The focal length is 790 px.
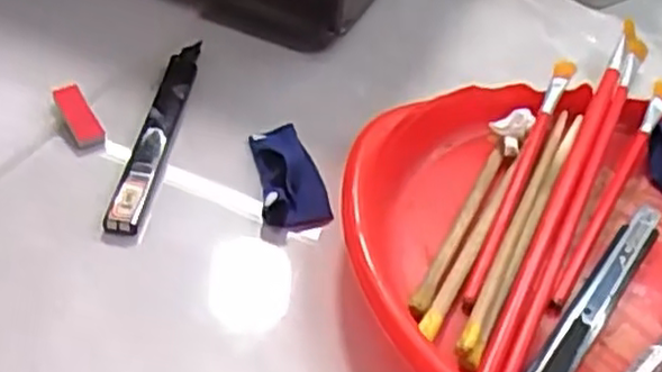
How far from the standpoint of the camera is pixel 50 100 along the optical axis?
0.383 m

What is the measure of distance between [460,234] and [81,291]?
0.530 feet

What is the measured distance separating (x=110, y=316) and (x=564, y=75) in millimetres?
260

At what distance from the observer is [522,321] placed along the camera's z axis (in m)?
0.318

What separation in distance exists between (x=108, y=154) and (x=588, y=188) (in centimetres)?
22.5

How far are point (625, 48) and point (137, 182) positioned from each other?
0.276 meters

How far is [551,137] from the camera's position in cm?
39.6

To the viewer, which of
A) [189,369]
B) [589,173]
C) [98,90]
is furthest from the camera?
[98,90]

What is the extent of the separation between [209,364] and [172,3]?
0.820 feet

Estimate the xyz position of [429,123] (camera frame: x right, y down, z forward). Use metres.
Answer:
(0.048, -0.031, 0.388)

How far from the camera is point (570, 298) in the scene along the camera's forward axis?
12.73 inches

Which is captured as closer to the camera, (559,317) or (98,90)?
(559,317)

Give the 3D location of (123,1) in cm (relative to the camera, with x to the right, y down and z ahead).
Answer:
(-12.4, -11.0, 46.9)

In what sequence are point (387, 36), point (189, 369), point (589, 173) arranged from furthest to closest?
point (387, 36) > point (589, 173) > point (189, 369)

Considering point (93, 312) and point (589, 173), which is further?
point (589, 173)

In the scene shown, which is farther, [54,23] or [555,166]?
[54,23]

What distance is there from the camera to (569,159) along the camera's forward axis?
0.387 m

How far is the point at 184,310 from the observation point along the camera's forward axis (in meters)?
0.316

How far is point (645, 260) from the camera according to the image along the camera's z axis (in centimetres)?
34.3

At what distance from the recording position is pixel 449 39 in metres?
0.477

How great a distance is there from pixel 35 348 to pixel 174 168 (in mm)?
110

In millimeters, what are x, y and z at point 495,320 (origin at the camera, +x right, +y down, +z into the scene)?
(66, 54, 317)

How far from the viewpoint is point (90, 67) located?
430 mm
